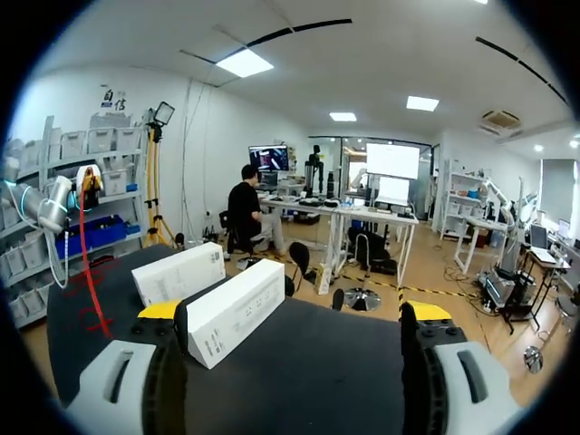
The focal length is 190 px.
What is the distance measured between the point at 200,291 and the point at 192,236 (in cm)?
260.3

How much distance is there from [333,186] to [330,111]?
2.081 m

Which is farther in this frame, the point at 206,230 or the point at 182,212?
the point at 206,230

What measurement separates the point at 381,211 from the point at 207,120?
287.7cm

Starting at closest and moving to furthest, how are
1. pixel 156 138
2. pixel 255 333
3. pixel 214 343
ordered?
1. pixel 214 343
2. pixel 255 333
3. pixel 156 138

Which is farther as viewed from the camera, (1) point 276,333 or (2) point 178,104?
(2) point 178,104

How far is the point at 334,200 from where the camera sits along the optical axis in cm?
193.1

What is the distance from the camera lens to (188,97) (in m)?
2.075

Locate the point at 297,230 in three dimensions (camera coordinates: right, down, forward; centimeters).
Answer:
(5.5, 17.4, 382.3)

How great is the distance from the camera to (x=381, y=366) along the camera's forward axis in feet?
0.839

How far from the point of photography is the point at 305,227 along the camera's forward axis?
3998mm

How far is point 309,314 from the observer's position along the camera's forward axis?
0.423m

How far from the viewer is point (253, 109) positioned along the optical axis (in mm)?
3446

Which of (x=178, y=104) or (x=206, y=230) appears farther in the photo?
(x=206, y=230)

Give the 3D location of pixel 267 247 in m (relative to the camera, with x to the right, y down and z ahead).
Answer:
(-0.396, 0.377, 2.753)

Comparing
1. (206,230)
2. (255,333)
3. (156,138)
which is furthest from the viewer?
(206,230)

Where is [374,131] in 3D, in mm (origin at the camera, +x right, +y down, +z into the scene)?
(2467, -2785, 5076)

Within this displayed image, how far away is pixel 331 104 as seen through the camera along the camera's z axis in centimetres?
345.8

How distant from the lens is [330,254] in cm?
195.4

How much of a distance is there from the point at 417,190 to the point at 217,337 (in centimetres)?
596.9

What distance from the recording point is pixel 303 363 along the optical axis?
0.281 m

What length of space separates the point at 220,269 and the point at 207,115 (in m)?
2.977

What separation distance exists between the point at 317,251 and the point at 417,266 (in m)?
1.463
